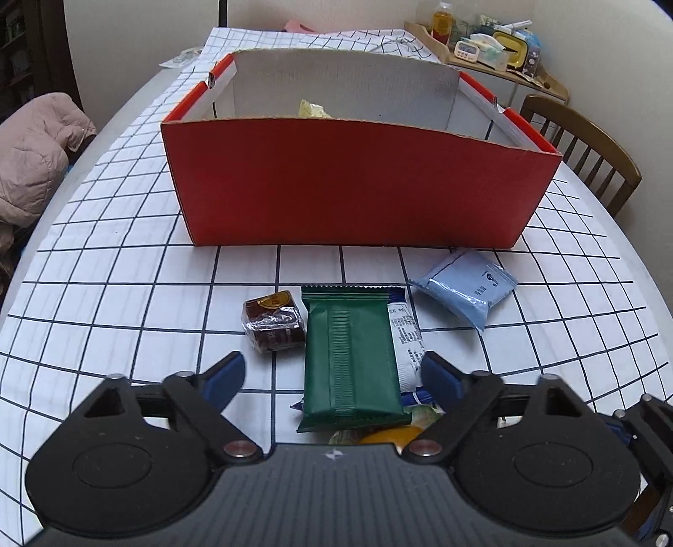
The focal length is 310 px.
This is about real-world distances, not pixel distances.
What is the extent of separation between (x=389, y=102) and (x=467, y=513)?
394 mm

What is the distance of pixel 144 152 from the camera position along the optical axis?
318 mm

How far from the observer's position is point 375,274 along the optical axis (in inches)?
9.01

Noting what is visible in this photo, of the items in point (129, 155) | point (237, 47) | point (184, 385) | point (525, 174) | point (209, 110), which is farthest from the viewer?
point (237, 47)

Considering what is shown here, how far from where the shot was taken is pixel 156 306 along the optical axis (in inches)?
7.70

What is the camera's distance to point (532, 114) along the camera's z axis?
0.74 m

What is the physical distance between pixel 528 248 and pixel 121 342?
355 mm

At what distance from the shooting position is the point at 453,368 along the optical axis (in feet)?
0.38

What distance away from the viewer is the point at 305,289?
18.7 cm

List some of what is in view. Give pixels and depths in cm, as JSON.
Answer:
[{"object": "light blue packet", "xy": [465, 286], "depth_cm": 20.1}, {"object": "grid-checked tablecloth", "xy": [126, 269], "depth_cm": 21.1}, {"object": "red box", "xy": [349, 185], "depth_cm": 19.4}, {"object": "white-and-blue packet", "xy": [406, 341], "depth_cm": 17.8}, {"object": "brown chocolate", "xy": [274, 322], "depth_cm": 17.0}, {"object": "green wrapper", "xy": [351, 358], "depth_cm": 15.7}]

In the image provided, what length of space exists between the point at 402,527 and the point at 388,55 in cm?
39.3

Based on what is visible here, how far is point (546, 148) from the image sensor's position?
0.19 m

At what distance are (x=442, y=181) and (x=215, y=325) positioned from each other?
0.576ft

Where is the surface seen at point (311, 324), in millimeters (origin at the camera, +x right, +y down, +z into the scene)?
(-12, 24, 171)

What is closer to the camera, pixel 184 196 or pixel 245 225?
pixel 184 196

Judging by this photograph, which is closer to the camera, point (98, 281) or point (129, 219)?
point (98, 281)

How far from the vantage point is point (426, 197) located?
20.4cm

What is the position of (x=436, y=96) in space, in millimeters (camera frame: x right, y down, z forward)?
(127, -228, 327)
